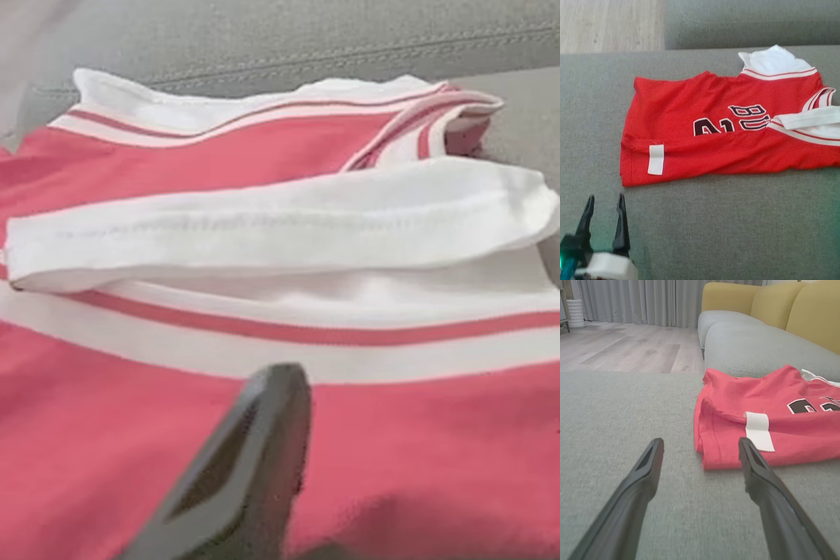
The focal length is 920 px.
pixel <303, 396> observed depth ... 104 millimeters
nearer item, pixel <4, 0> vs pixel <149, 389> ... pixel <149, 389>
farther item, pixel <408, 330> vs pixel <544, 86> ... pixel <544, 86>
closer to viewer pixel <375, 511> vs pixel <25, 233> ... pixel <375, 511>
